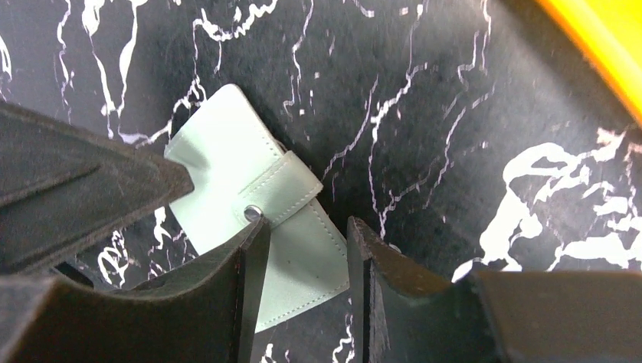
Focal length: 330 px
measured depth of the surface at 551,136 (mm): 111
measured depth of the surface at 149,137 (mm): 183
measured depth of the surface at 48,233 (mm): 110
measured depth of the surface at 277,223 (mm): 150
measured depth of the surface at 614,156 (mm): 106
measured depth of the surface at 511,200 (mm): 123
